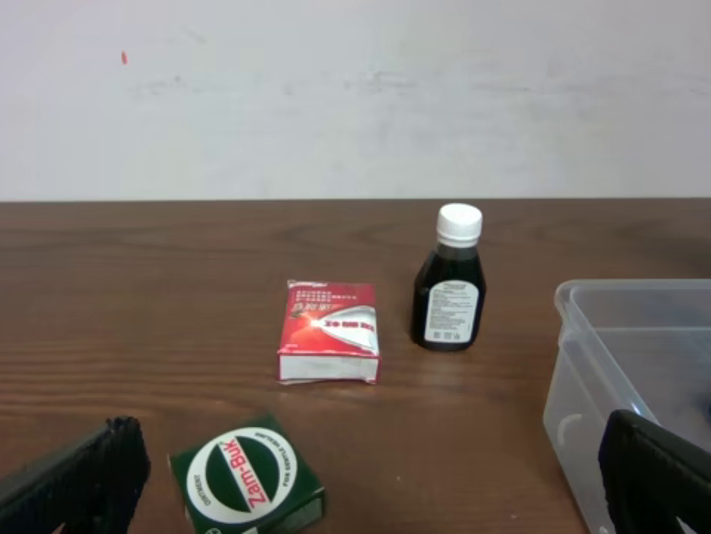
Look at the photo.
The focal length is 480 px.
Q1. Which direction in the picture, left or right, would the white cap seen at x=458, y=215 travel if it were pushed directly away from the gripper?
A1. right

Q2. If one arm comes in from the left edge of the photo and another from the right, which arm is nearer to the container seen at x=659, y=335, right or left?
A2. right

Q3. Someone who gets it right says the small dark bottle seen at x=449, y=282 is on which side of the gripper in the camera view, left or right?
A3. right

